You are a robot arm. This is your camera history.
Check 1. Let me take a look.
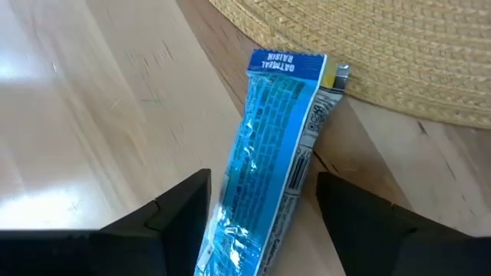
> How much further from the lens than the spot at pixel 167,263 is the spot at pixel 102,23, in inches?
2.8 in
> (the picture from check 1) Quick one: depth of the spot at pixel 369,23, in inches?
3.9 in
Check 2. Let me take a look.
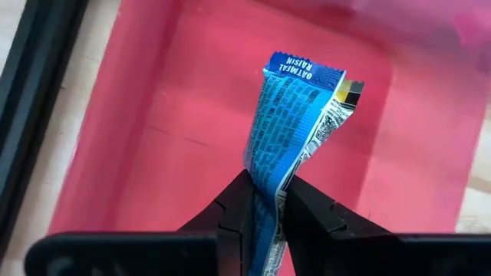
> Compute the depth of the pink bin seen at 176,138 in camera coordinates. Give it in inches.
6.5 in
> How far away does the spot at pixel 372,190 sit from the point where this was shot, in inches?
7.8 in
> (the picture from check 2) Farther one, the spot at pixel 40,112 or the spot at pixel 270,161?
The spot at pixel 40,112
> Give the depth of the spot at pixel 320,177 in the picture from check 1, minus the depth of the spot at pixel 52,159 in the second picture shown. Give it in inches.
-2.2 in
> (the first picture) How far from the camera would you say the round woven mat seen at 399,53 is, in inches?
3.8 in
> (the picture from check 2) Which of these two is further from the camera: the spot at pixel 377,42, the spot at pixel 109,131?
The spot at pixel 377,42
